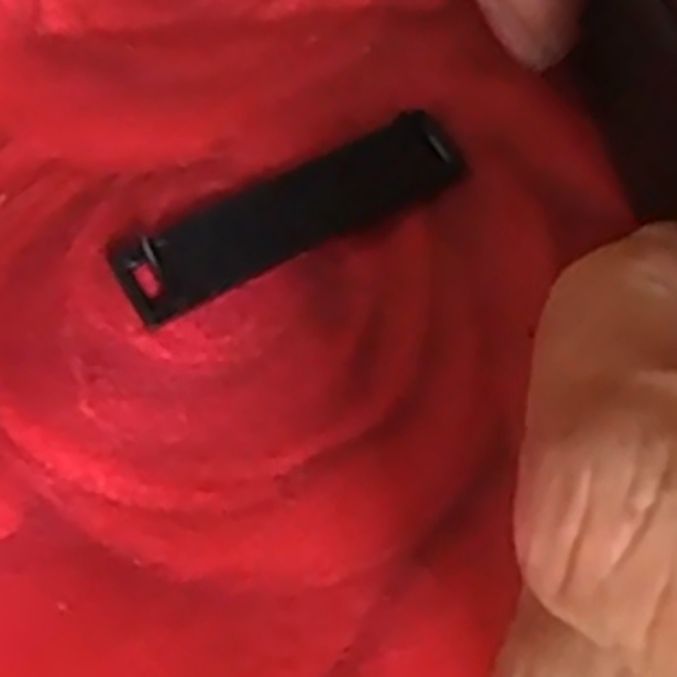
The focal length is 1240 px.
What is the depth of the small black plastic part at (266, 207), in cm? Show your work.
Endpoints: (122, 291), (452, 139)
Actual span ≈ 4.5 cm
Span in the image = √((452 - 122)² + (291 - 139)²) = 363 px
Distance from the camera = focal length × actual span / span in the image = 1240 × 4.5 / 363 = 15.4 cm
